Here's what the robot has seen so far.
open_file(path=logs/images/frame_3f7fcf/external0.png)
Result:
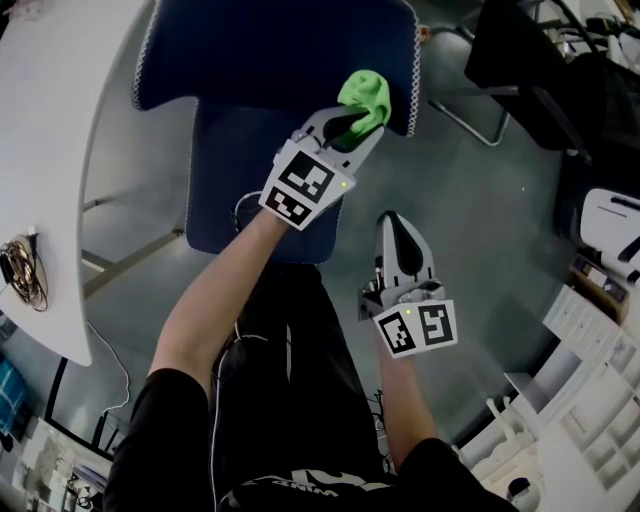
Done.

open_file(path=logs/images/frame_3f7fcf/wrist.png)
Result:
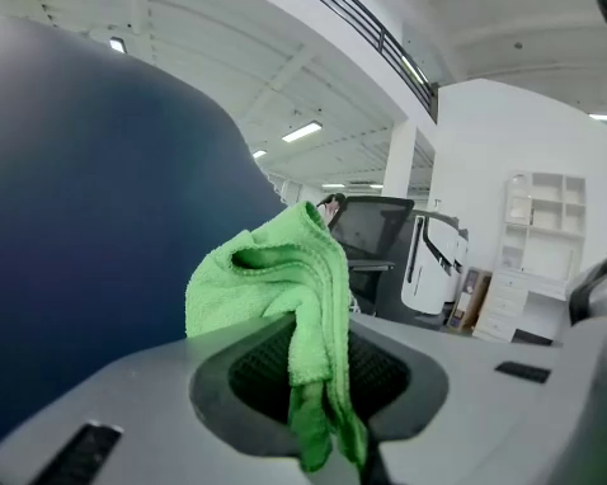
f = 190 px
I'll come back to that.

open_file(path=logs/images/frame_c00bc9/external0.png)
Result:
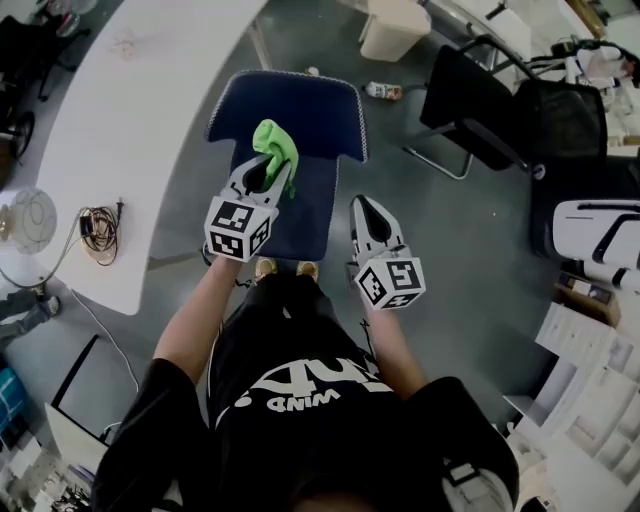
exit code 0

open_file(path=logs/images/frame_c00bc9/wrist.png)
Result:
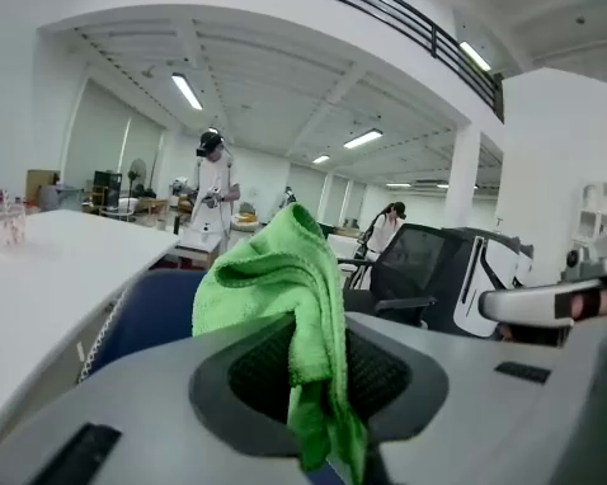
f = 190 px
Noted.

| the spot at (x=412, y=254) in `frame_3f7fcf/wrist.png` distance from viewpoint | 1.51 m |
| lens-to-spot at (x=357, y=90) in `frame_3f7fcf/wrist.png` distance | 2.05 m |
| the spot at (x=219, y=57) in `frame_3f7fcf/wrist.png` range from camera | 1.76 m |
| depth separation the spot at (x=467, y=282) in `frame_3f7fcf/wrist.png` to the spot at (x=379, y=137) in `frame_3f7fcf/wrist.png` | 1.31 m |
